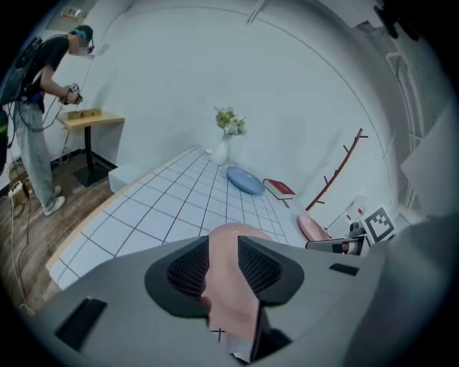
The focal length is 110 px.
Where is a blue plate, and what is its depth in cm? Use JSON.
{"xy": [239, 178], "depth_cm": 62.8}
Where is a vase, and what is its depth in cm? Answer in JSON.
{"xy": [219, 155], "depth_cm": 61.8}
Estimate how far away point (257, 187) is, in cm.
61.5
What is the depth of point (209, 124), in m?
0.823
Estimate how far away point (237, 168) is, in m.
0.674
